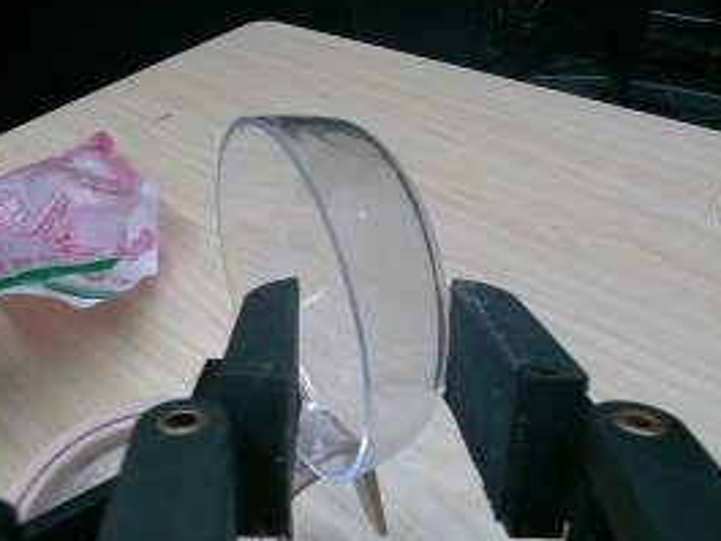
Operator: i need the depth for point (297, 504)
A) 1121 mm B) 527 mm C) 247 mm D) 116 mm
Robot: C)
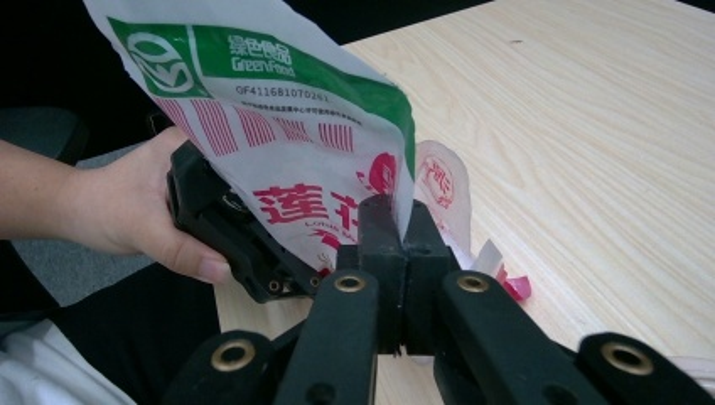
Operator: i need the depth for point (201, 267)
A) 183 mm B) 79 mm C) 120 mm D) 279 mm
Robot: A)
